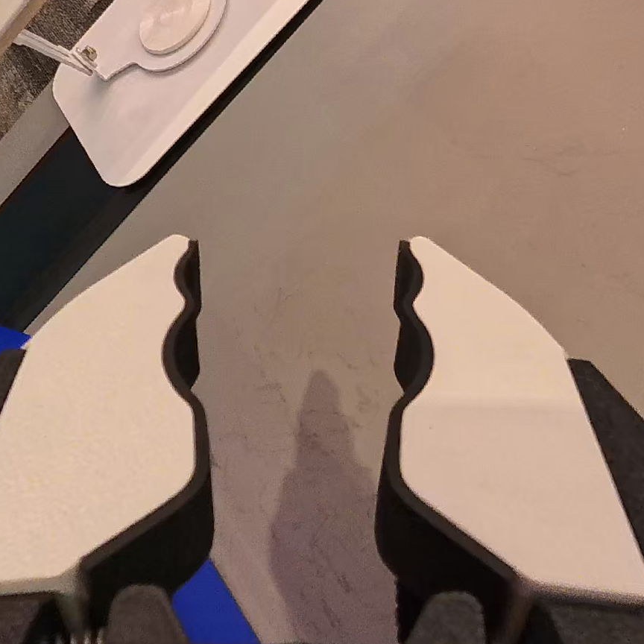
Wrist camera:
Q1. If I'm looking through this camera, how far away is the grey mat at <595, 183> in centimeters?
A1. about 26.1 cm

Q2. Is the white stand at <200, 28> more distant from the camera than 16 cm? Return a boolean.
A2. true

Q3. Range to the spot at <421, 301> in centimeters?
A3. about 10.6 cm

Q4. Which one is less deep in the scene, the spot at <130, 16> or the spot at <7, 391>?
A4. the spot at <7, 391>

Q5. Which of the spot at <454, 444> and the spot at <379, 147> is at the greater distance from the camera?
A5. the spot at <379, 147>

Q6. how far the spot at <178, 108> from the spot at <454, 444>
Report lengths in centimeters.
A6. about 36.8 cm

Q7. What's the z-distance of the spot at <45, 299> from the camera in centimeters?
A7. about 41.0 cm

